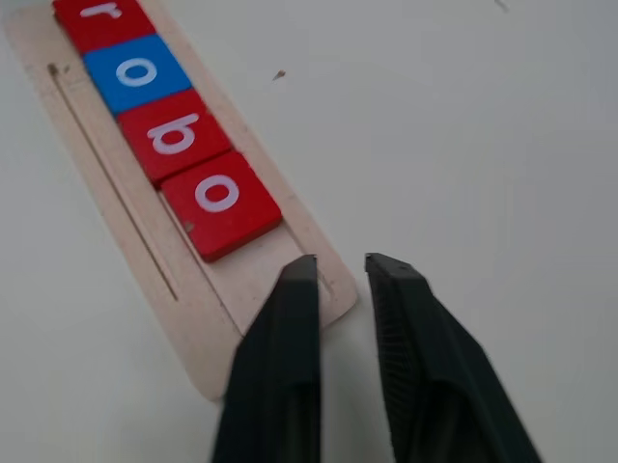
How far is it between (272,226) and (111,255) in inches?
2.08

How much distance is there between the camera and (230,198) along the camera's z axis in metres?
0.124

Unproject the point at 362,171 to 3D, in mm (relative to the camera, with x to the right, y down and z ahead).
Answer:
(23, -24, 152)

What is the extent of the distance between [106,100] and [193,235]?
5.9 cm

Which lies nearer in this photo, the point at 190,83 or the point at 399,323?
the point at 399,323

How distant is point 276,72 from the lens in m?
0.161

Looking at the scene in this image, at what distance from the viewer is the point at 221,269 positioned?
121 millimetres

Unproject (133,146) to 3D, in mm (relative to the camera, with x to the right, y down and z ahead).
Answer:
(-56, -28, 125)

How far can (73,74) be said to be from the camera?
13.4 cm

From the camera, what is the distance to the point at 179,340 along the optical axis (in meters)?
0.112

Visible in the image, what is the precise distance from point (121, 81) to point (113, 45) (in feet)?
0.055

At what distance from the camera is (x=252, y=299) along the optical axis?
12.0cm

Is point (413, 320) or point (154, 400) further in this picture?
point (154, 400)

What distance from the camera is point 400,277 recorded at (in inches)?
3.22

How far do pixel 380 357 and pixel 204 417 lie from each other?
0.056 metres

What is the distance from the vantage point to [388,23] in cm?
18.4

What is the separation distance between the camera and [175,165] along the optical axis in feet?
0.409

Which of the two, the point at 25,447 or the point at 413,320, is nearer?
the point at 413,320

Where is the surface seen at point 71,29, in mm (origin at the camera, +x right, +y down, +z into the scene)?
(-84, -74, 137)

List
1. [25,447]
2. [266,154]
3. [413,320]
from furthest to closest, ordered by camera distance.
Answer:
[266,154], [25,447], [413,320]

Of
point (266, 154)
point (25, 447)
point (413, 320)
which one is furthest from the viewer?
point (266, 154)

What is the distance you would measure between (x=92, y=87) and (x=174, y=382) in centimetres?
10.5

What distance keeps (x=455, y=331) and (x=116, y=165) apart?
0.114 metres
